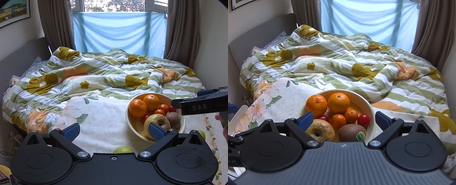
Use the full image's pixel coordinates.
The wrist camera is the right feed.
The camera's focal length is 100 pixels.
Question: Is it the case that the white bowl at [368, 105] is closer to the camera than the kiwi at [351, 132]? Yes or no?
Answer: No.

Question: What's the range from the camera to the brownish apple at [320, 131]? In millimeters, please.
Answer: 187 mm.

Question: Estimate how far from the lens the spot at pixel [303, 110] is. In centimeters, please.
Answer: 26.3 cm.

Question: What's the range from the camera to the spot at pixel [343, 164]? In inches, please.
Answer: 1.6 in.

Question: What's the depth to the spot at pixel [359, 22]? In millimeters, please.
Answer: 1188 mm.

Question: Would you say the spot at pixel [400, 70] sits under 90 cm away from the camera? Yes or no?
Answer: Yes.

